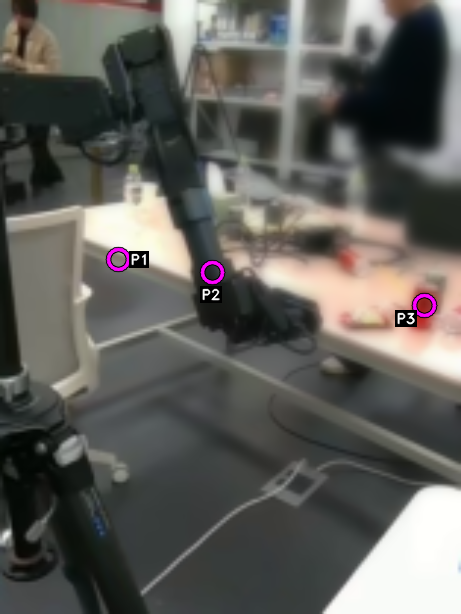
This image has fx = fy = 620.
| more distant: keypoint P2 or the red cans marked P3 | the red cans marked P3 |
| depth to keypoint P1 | 2.0 m |
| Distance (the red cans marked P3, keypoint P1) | 1.0 m |
